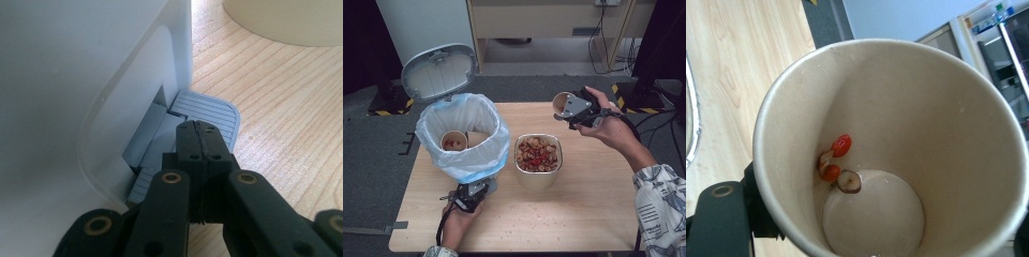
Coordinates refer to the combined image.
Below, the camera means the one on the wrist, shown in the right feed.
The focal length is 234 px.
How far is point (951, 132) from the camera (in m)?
0.10
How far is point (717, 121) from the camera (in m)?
0.29
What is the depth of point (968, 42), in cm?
122.4
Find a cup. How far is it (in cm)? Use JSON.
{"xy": [925, 107], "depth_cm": 10.6}
